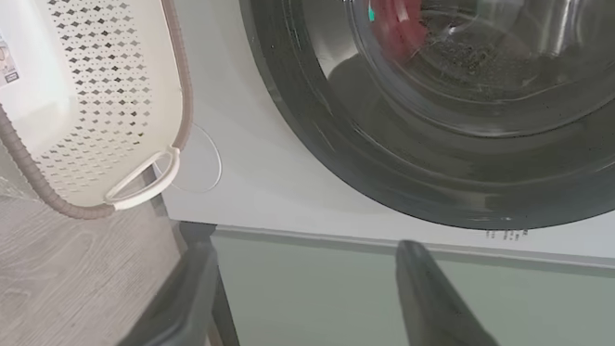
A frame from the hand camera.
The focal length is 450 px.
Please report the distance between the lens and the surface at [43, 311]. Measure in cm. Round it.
55 centimetres.
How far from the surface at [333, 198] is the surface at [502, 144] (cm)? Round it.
22 centimetres.
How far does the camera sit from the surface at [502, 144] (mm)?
497 millimetres.
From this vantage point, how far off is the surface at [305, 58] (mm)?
505 millimetres.
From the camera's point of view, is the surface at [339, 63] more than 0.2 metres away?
Yes.
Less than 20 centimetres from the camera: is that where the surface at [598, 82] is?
No.
